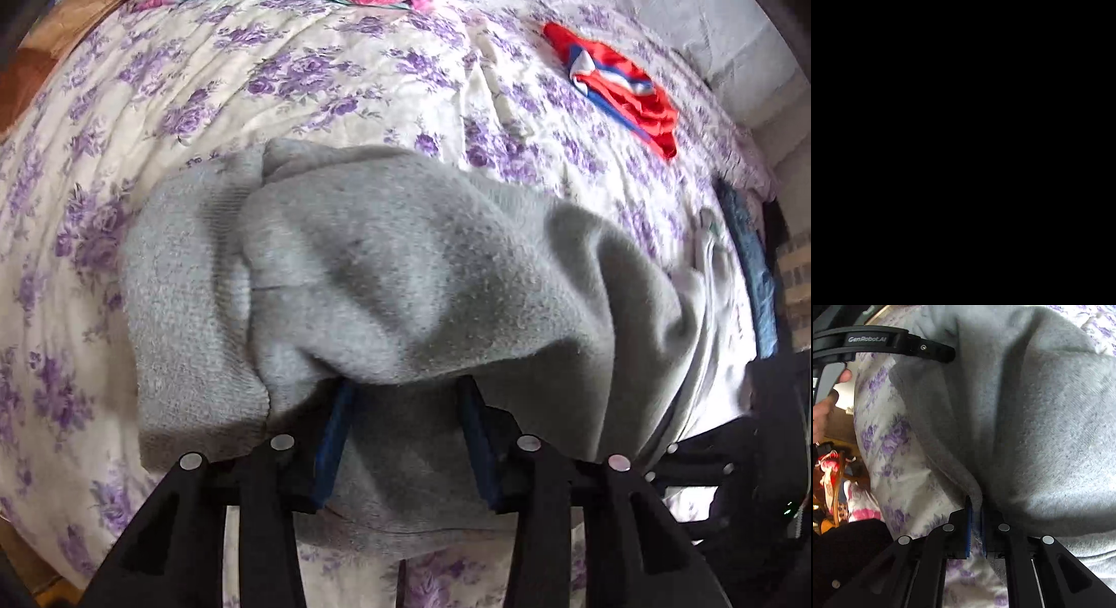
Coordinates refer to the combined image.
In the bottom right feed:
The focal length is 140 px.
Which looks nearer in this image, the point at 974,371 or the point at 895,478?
the point at 974,371

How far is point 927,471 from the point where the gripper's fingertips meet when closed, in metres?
0.06

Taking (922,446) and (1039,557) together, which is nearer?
(1039,557)

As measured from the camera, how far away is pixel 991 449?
0.11 meters

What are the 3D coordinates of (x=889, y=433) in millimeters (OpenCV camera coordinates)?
(-98, -31, 168)

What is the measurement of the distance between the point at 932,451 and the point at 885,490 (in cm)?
9.6

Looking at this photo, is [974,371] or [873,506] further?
[873,506]

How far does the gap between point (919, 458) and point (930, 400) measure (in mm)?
61

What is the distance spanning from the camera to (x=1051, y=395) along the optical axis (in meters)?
0.07

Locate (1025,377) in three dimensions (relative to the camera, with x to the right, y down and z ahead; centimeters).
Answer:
(3.9, -5.3, 7.8)

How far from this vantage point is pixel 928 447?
0.13m

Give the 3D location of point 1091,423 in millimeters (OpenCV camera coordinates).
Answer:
(80, -23, 63)

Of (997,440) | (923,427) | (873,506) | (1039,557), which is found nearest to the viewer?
(1039,557)

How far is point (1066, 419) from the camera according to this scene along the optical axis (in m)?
0.07

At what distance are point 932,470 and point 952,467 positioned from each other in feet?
0.09

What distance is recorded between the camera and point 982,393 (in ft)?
0.34

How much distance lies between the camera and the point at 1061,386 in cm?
6.5

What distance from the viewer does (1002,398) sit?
0.10 meters

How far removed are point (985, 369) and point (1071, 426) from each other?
0.254 feet

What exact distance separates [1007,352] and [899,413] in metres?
0.14

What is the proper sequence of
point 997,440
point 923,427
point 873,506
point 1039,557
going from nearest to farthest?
point 1039,557, point 997,440, point 923,427, point 873,506

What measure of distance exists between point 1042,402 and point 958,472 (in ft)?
0.27

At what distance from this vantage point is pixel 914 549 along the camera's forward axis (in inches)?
2.52

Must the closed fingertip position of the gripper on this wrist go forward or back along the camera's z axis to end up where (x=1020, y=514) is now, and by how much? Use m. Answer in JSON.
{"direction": "back", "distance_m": 0.031}

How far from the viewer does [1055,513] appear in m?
0.09

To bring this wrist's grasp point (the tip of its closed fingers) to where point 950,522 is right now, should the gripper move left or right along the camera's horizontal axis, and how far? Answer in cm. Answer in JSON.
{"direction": "left", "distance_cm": 2.0}

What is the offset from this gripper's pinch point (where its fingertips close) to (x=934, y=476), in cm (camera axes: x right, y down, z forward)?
(-4.0, -2.4, 0.8)
